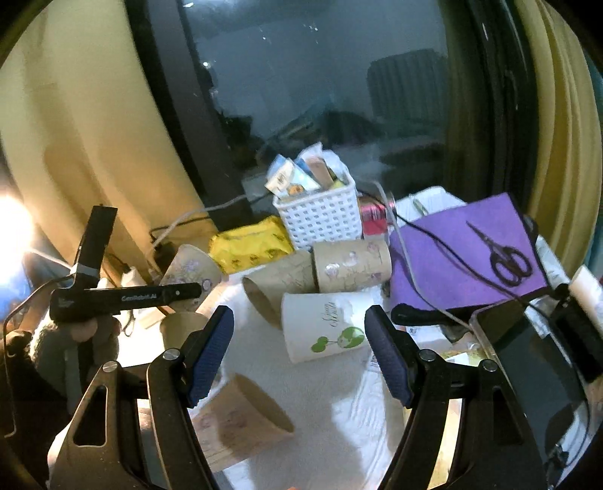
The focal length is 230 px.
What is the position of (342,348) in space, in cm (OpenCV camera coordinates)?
(3.9, 9.2, 19.3)

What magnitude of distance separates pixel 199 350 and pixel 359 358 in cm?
17.9

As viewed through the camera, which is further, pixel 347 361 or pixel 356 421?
pixel 347 361

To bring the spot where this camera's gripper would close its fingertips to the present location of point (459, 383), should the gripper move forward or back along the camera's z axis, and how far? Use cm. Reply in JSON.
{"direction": "back", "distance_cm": 6.9}

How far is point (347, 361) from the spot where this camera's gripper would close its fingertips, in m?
0.123

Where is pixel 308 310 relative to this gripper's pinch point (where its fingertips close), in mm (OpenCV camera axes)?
(7, 19, 70)

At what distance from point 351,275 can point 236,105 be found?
0.345 meters

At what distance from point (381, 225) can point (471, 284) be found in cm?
13.9

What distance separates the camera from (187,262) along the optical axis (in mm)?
268

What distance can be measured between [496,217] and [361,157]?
1.173 ft

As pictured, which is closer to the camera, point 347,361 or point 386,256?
point 347,361

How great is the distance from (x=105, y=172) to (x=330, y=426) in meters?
0.432

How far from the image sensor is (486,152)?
0.561 metres

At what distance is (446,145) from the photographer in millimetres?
626

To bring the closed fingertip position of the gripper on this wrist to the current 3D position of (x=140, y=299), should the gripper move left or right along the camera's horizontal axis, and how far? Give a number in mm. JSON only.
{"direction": "left", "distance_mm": 143}

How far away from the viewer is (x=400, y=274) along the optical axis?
0.247 m

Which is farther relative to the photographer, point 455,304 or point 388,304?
point 388,304

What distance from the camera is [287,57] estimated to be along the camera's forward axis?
1.118ft

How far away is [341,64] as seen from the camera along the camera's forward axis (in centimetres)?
39.0

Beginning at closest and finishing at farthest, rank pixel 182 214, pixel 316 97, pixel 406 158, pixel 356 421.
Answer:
pixel 356 421 < pixel 182 214 < pixel 316 97 < pixel 406 158

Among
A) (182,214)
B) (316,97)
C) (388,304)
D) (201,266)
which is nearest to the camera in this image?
(388,304)

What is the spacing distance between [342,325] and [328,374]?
0.198 feet

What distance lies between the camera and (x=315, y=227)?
0.948ft

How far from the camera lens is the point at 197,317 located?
24.1cm

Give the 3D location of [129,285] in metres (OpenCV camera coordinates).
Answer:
(-0.282, 0.065, 0.308)

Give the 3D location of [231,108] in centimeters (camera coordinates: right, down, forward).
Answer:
(-11.9, -24.4, 34.7)

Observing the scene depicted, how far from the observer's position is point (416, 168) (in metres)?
0.614
